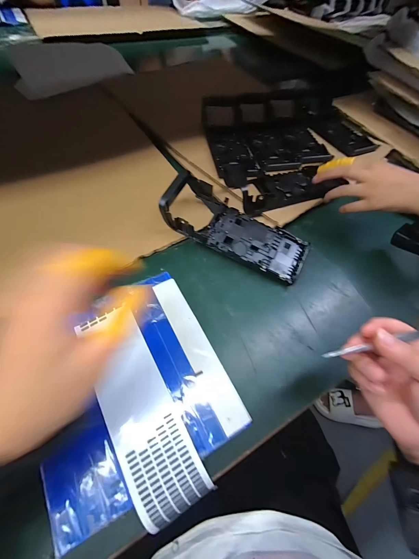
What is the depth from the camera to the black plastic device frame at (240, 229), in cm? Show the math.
Opposite edges: (164, 192), (299, 273)
Real span across the line of sight ≈ 22.9 cm
Span in the image = √((299 - 164)² + (273 - 192)²) = 157 px
Focal length ≈ 240 px
Depth = focal length · real span / span in the image = 240 · 22.9 / 157 = 35.0 cm
